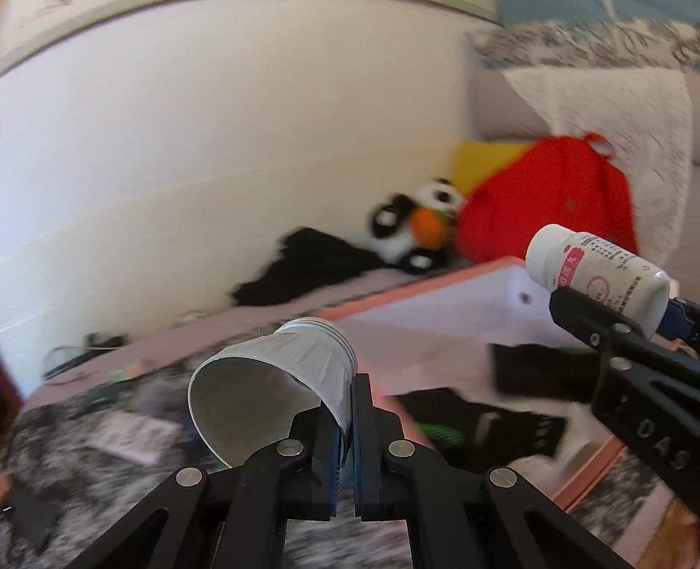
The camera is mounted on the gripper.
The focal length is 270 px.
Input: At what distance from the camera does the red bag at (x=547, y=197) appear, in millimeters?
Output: 536 millimeters.
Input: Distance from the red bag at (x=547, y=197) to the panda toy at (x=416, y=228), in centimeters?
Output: 33.4 centimeters.
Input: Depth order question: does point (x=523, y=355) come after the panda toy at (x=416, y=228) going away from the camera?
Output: No.
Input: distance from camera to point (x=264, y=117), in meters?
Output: 0.618 meters.
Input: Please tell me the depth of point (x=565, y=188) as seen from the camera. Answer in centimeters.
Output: 52.0 centimeters.
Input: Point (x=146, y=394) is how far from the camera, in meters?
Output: 0.402 meters.
